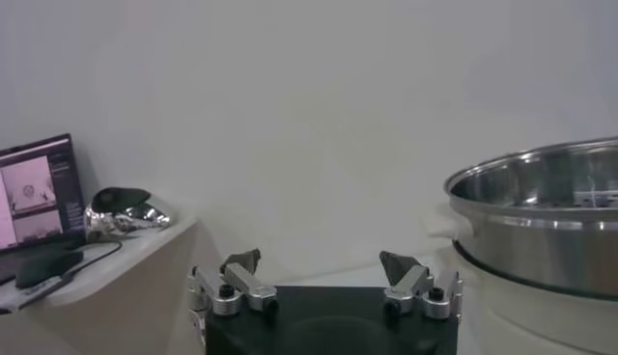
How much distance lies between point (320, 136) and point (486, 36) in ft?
1.26

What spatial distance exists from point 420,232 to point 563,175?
0.999ft

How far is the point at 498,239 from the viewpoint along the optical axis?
30.1 cm

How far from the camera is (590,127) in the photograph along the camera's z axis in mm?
627

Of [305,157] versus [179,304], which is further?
[179,304]

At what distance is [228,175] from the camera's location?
2.401 feet

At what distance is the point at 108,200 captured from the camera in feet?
2.22

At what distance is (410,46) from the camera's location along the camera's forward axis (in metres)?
0.64

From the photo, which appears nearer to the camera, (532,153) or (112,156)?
(532,153)

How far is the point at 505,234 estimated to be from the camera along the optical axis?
0.29 meters

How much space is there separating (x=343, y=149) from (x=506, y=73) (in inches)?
14.11

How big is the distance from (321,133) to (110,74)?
50.2 cm

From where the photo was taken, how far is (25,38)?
72.6 cm

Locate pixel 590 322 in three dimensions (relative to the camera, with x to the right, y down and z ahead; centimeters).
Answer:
(22.4, 11.5, 25.2)

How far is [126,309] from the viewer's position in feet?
2.69

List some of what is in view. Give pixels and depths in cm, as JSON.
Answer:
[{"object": "steamer", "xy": [541, 222], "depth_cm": 26.1}]

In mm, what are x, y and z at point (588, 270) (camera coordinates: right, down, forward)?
(217, 71, 246)

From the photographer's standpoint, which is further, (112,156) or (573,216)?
(112,156)
